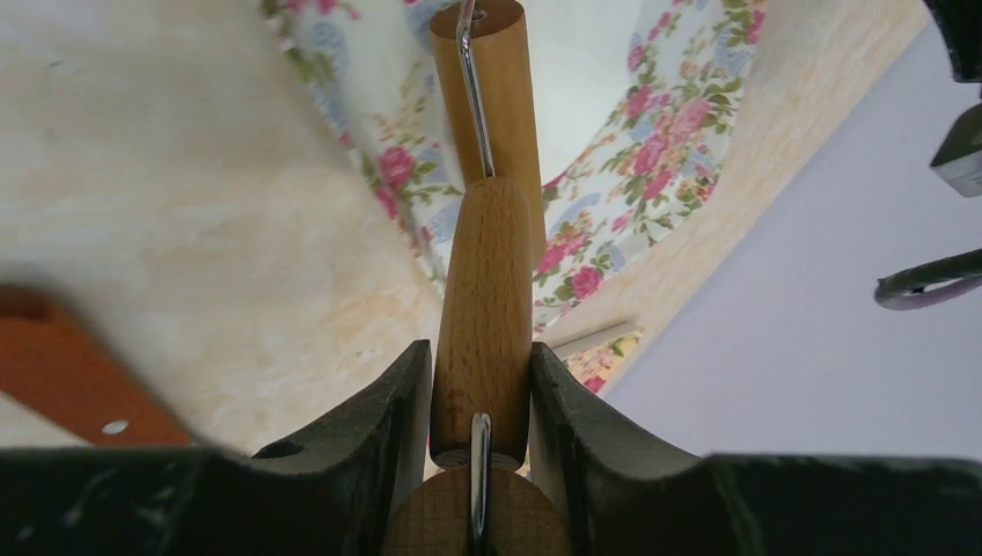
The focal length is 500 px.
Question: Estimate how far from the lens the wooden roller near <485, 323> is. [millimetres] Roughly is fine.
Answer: 128 millimetres

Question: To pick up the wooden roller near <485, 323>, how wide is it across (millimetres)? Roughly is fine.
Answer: 24 millimetres

